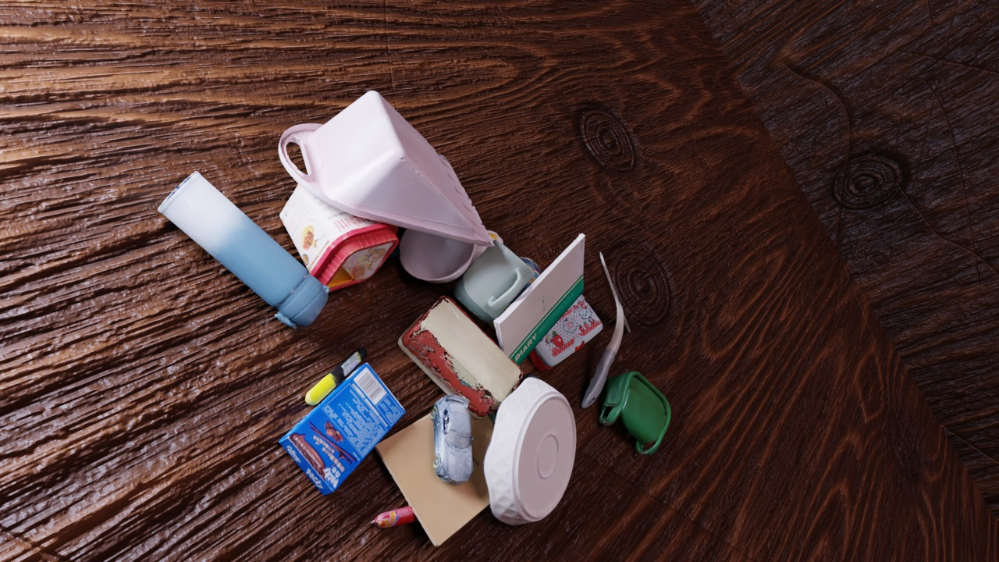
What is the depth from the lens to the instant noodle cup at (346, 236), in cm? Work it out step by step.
Edges: (280, 213), (387, 259)
Physical size parallel to the image plane ≈ 15.5 cm
Size in pixels = √((387 − 280)² + (259 − 213)²) = 116 px
Focal length ≈ 720 px
Depth = focal length × physical size ÷ size in pixels = 720 × 15.5 ÷ 116 = 96.2 cm
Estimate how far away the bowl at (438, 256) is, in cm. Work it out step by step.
Edges: (399, 245), (471, 262)
Physical size parallel to the image plane ≈ 11.3 cm
Size in pixels = √((471 − 399)² + (262 − 245)²) = 74 px
Depth = focal length × physical size ÷ size in pixels = 720 × 11.3 ÷ 74 = 109.9 cm
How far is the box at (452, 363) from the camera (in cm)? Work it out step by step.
Edges: (418, 317), (502, 401)
Physical size parallel to the image plane ≈ 16.9 cm
Size in pixels = √((502 − 418)² + (401 − 317)²) = 119 px
Depth = focal length × physical size ÷ size in pixels = 720 × 16.9 ÷ 119 = 102.3 cm
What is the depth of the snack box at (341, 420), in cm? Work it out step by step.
Edges: (301, 469), (388, 388)
Physical size parallel to the image plane ≈ 14.6 cm
Size in pixels = √((388 − 301)² + (469 − 388)²) = 119 px
Depth = focal length × physical size ÷ size in pixels = 720 × 14.6 ÷ 119 = 88.3 cm
